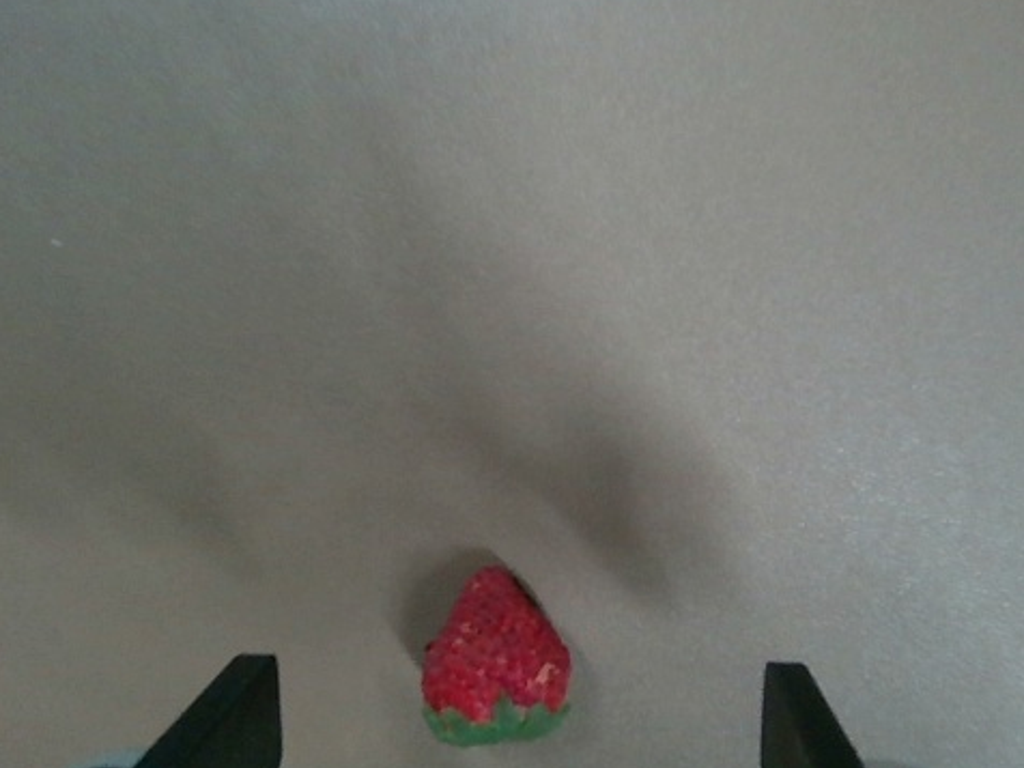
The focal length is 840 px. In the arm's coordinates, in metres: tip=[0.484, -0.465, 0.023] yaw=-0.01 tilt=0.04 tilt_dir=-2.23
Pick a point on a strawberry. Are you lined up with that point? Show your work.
Strawberry: pixel (498, 659)
Where the gripper would land: (525, 693)
Gap right in the image ≈ -0.005 m
Gap up in the image ≈ 0.007 m
Image right, in the arm's axes = (cos(yaw), sin(yaw)) = (cos(-0.01), sin(-0.01)) = (1.000, -0.010)
Image up, in the arm's axes = (-sin(yaw), cos(yaw)) = (0.010, 1.000)
Move = gap right × image right + gap up × image up = -0.005 × (1.000, -0.010) + 0.007 × (0.010, 1.000) = (-0.005, 0.007) m
Target = tip + move = (0.484, -0.465) + (-0.005, 0.007) = (0.479, -0.458) m
Length of the move = √((-0.005)² + 0.007²) = 0.009 m
Lined up (within 0.02 m)? 0.009 < 0.02, so yes
